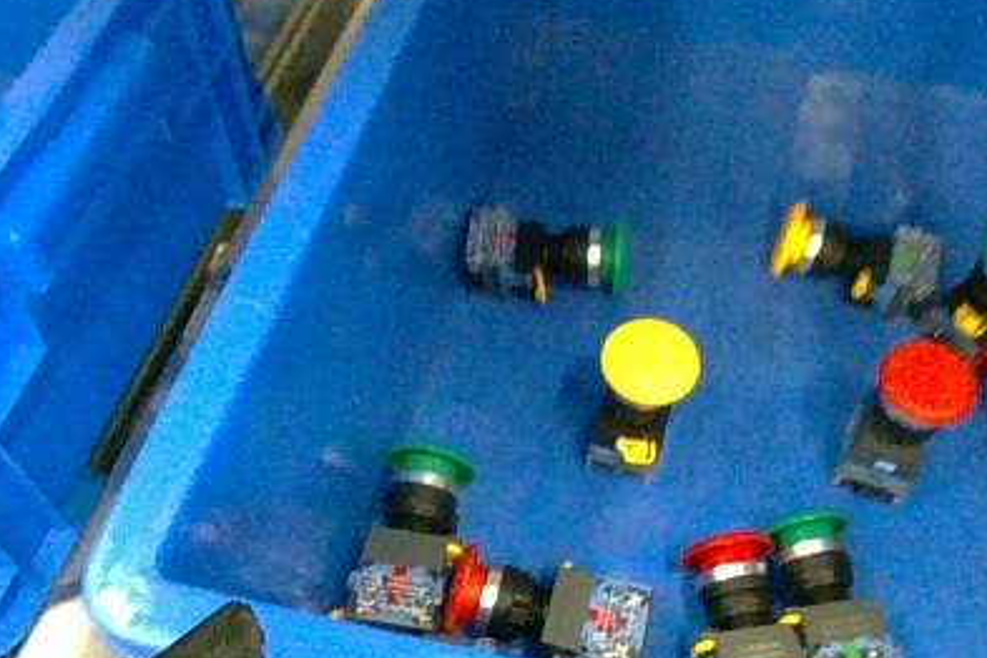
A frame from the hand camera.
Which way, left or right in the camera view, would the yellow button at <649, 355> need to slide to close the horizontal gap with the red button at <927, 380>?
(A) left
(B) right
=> B
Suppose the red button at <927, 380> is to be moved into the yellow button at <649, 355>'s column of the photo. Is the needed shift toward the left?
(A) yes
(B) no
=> A
